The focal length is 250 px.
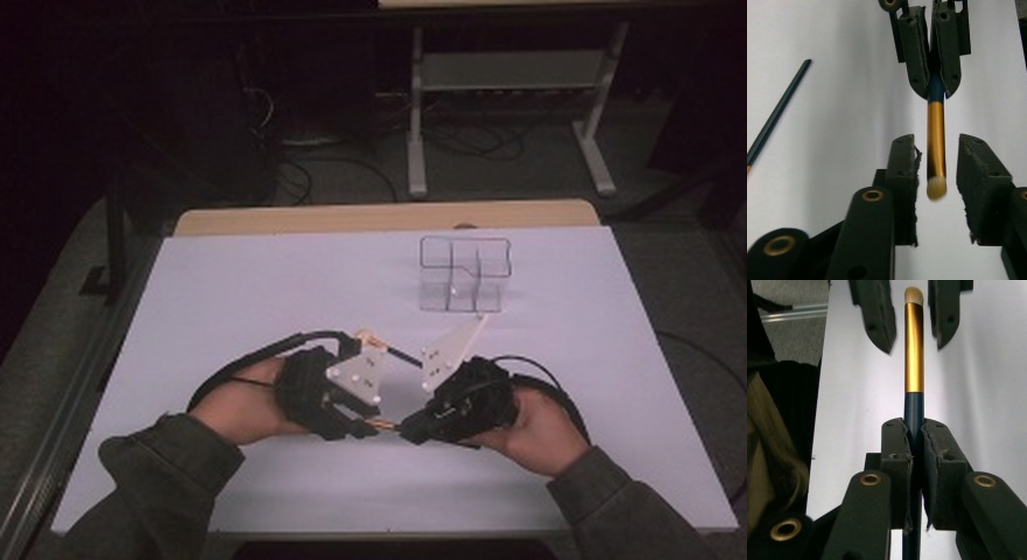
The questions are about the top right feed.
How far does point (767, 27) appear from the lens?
0.859 ft

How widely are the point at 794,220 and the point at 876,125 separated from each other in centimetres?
10.5

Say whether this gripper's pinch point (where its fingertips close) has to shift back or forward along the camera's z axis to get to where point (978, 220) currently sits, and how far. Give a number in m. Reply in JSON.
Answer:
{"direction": "back", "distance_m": 0.033}

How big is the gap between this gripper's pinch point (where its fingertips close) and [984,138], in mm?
109

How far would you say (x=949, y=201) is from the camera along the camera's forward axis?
0.656 feet

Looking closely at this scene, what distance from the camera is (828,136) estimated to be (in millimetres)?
229

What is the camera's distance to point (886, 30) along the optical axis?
236 mm

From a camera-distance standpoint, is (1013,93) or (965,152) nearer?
(965,152)

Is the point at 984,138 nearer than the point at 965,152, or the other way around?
the point at 965,152

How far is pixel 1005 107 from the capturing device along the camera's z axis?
0.668 ft

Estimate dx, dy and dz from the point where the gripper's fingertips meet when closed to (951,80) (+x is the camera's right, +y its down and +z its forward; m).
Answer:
(0.008, -0.036, 0.005)

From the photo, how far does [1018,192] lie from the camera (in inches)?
2.75

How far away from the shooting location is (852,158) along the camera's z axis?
0.221 m

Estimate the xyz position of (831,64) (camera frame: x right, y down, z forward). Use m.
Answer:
(-0.050, -0.070, 0.241)

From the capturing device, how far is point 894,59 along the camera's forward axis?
230 mm

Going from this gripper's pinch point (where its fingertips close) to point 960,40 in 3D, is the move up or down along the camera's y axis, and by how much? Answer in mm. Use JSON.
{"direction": "up", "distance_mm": 53}

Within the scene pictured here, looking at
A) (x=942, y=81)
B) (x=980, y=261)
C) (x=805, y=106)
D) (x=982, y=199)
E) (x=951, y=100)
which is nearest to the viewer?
(x=982, y=199)

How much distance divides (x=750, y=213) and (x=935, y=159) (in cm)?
20.0

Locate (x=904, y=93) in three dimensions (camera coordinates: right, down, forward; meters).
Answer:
(0.015, -0.040, 0.222)

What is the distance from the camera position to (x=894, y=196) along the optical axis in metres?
0.077

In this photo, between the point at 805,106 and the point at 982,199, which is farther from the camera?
the point at 805,106

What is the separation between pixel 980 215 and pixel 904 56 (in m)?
0.082

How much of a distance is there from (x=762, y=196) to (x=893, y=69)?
0.159 metres

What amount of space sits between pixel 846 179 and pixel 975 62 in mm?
150

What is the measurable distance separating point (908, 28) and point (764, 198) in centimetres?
19.4

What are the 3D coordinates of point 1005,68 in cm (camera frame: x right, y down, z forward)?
(10.3, -6.2, 20.9)

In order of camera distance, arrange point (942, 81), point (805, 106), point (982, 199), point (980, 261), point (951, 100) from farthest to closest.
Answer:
point (805, 106) → point (951, 100) → point (980, 261) → point (942, 81) → point (982, 199)
